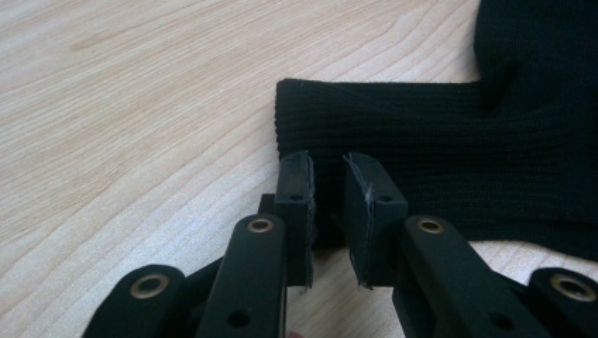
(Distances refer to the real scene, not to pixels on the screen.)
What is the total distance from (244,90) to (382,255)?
0.346 feet

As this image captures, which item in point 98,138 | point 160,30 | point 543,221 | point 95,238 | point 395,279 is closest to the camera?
point 395,279

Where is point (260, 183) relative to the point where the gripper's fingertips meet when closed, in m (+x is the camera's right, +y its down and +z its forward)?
(-0.026, 0.004, 0.014)

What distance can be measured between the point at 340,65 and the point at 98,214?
0.13 m

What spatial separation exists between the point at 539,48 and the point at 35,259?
225 mm

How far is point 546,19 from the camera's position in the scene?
160 mm

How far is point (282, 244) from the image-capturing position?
6.3cm

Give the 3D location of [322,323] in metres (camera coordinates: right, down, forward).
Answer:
(0.008, 0.051, 0.102)

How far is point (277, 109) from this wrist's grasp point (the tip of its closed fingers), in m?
0.03

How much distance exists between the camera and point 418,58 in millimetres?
153

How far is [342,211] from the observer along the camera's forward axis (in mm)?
99

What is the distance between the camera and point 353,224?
86 mm

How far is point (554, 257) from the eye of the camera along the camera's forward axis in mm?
96

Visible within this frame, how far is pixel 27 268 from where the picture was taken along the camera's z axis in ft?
0.38

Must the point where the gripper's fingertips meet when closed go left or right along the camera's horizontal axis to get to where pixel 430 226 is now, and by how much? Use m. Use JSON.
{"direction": "right", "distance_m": 0.020}

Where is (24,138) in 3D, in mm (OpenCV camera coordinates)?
(-128, -14, 142)

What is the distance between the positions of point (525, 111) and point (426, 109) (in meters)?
0.04

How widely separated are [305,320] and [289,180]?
0.171 feet

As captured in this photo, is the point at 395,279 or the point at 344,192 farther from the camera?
the point at 344,192

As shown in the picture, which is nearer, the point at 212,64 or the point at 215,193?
the point at 215,193

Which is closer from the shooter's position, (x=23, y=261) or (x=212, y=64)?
(x=23, y=261)

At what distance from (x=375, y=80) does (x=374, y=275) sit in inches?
3.96

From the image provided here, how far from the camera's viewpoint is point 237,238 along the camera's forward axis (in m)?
0.06

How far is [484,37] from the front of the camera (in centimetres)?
15.2

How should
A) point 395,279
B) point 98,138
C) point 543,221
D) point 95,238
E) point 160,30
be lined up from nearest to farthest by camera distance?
point 395,279 < point 543,221 < point 95,238 < point 98,138 < point 160,30

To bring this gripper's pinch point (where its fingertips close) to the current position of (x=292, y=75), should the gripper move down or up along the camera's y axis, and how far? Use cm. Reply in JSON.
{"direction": "up", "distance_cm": 4.9}

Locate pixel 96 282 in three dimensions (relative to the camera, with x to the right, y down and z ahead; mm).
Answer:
(-74, 41, 111)
